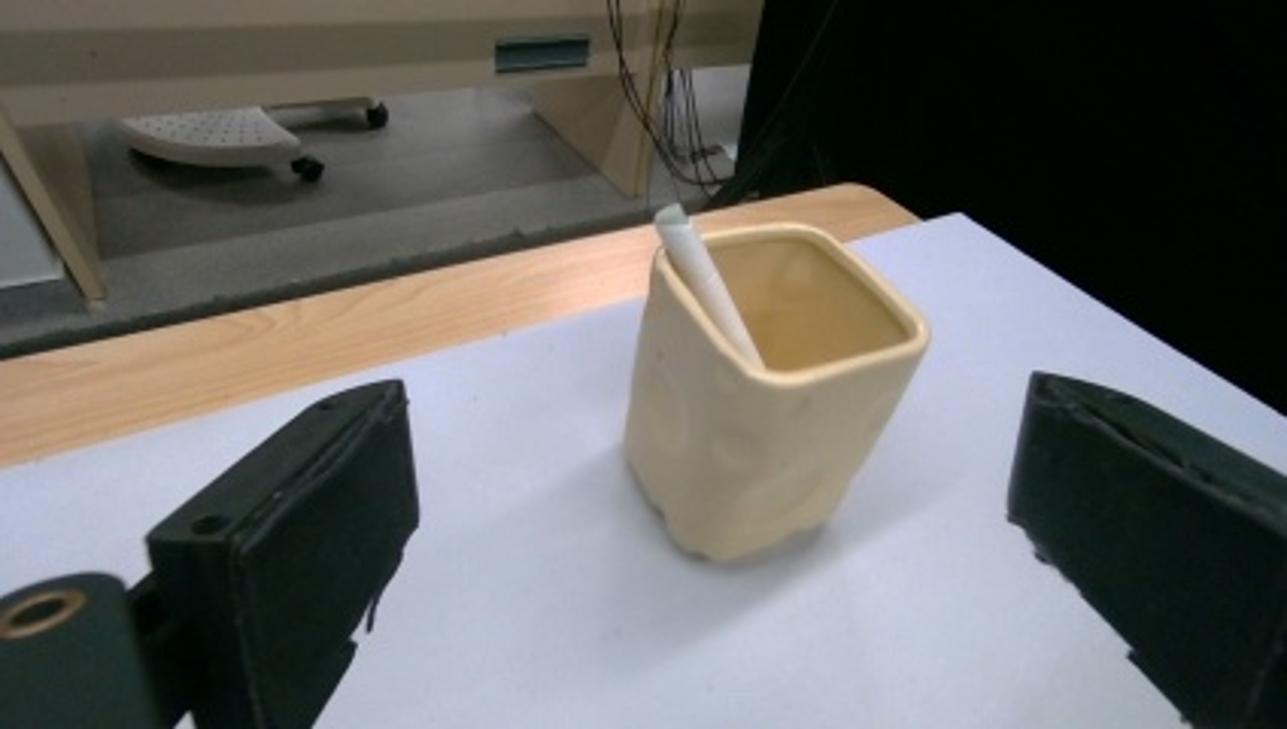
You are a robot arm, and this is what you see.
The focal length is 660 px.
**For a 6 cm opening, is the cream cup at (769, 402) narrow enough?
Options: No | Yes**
No

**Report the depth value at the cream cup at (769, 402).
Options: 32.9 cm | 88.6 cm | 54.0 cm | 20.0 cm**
20.0 cm

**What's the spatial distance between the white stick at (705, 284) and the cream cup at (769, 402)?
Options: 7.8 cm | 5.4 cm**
5.4 cm

